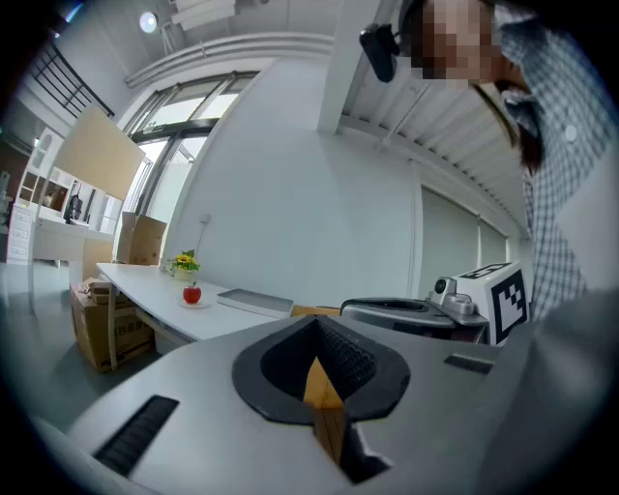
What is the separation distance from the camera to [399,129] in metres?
1.175

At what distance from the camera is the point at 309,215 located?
117.3 centimetres

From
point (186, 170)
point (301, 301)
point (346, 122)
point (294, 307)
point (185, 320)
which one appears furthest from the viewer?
point (186, 170)

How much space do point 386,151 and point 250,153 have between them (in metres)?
1.438

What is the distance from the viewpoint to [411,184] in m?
1.361

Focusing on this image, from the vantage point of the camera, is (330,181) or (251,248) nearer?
(251,248)

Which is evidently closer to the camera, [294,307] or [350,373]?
[350,373]

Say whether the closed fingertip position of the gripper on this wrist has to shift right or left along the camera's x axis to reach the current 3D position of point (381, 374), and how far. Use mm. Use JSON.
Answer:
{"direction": "right", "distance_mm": 19}

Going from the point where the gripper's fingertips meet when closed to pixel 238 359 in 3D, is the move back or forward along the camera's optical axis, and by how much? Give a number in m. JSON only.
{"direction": "back", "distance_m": 0.058}

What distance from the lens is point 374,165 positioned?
1316 mm

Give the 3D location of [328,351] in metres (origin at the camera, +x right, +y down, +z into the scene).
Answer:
(0.011, 0.072, 0.087)

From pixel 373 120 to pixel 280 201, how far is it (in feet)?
4.469

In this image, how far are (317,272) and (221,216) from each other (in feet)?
3.007

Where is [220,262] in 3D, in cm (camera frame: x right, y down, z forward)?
(-73.4, 13.1, 105.0)

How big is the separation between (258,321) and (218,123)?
1975 millimetres

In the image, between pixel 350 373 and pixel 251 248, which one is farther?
pixel 251 248

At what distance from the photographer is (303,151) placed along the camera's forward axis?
1234mm

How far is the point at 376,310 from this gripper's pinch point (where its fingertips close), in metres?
0.056

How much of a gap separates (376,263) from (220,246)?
1318 millimetres

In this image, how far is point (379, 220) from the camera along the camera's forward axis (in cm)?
124.8

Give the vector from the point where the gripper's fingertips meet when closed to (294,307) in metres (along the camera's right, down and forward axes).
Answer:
(-0.132, 0.386, 0.875)

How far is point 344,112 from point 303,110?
18.58 inches

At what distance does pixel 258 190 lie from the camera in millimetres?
1146

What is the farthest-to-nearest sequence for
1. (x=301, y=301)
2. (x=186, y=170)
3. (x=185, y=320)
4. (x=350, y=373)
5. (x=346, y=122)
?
(x=186, y=170) > (x=346, y=122) > (x=301, y=301) > (x=185, y=320) > (x=350, y=373)

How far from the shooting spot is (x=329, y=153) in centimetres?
126.5

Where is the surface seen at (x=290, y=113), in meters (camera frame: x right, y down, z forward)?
(-0.237, -1.474, 1.280)

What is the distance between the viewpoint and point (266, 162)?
3.873ft
